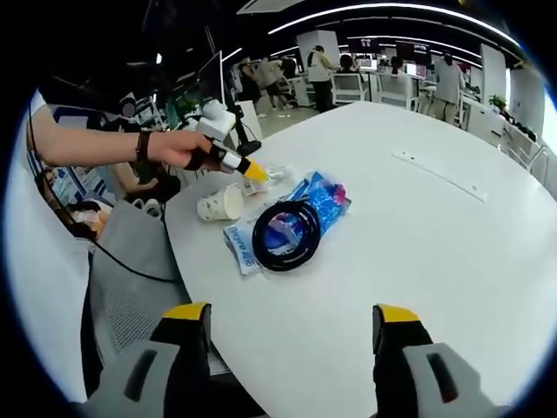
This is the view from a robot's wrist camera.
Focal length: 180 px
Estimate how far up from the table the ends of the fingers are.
11.5 centimetres.
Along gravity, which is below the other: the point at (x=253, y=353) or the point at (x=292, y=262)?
The point at (x=253, y=353).
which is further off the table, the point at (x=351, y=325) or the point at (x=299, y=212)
The point at (x=299, y=212).
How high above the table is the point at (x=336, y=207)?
2.6 centimetres.
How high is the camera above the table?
24.4 centimetres.
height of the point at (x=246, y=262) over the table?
1.5 centimetres.
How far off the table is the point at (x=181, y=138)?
19.3 centimetres.
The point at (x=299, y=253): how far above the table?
2.5 centimetres.
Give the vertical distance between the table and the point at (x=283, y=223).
4.1 centimetres.
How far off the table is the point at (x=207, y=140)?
16.3 centimetres.
